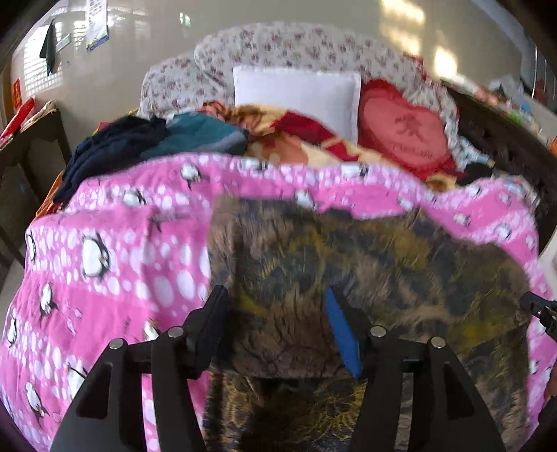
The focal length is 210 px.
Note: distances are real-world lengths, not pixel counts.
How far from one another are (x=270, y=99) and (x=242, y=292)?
1.862 feet

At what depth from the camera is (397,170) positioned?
349 millimetres

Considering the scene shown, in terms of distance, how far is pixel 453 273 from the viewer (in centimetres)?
15.0

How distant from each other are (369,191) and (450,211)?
0.783 ft

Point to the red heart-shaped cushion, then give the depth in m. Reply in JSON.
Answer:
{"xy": [405, 130], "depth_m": 0.532}

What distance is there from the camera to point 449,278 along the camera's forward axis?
0.482 ft

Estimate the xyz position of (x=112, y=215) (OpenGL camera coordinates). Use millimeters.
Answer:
(-190, 21, -193)

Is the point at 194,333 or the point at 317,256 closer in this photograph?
the point at 194,333

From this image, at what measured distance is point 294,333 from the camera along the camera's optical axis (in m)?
0.130

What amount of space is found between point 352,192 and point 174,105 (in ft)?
2.150

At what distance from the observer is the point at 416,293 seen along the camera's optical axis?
0.469ft

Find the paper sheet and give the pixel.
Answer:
(96, 25)

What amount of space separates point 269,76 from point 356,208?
50.1 centimetres

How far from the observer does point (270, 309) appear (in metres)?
0.135

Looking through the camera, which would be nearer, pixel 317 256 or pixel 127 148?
pixel 317 256

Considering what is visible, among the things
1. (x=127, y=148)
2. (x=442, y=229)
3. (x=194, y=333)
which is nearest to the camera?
(x=194, y=333)

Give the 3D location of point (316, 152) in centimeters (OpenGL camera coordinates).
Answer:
(8.8, 17.9, -44.1)

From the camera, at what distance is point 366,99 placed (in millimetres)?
568

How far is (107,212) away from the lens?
0.201 metres
